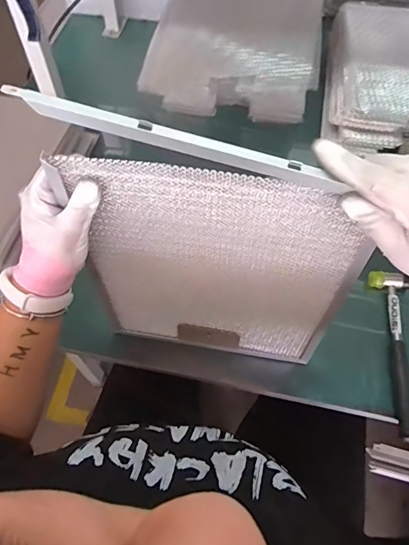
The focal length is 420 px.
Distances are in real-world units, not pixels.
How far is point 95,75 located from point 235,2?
385mm

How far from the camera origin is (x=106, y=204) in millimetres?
379

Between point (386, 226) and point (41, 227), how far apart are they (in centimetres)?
28.3

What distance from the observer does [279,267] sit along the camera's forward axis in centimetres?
41.6

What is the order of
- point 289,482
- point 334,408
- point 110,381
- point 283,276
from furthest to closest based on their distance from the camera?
point 110,381 > point 334,408 > point 283,276 > point 289,482

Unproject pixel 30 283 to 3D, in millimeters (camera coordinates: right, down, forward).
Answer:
(-163, 11, 395)

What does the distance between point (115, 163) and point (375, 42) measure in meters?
0.714

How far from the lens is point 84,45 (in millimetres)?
985

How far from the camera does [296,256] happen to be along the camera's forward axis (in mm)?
398

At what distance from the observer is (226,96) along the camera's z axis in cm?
82.8

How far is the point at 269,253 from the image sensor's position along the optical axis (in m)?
0.402

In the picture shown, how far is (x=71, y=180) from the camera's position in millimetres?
355

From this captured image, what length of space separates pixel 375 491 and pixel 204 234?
1036 millimetres

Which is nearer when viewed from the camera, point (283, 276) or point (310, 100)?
point (283, 276)

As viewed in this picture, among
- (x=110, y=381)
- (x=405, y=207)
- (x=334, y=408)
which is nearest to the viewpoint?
(x=405, y=207)

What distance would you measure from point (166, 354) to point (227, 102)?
1.665ft

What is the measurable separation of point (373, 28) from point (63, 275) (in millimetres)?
797

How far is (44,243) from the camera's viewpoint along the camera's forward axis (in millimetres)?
377

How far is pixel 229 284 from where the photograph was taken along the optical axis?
458mm

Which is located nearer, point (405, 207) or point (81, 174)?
point (405, 207)

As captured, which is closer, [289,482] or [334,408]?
[289,482]

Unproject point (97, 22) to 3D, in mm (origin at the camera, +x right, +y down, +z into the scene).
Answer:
(-243, -566, 960)

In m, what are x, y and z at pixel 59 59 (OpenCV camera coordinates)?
(-0.342, -0.503, 0.997)
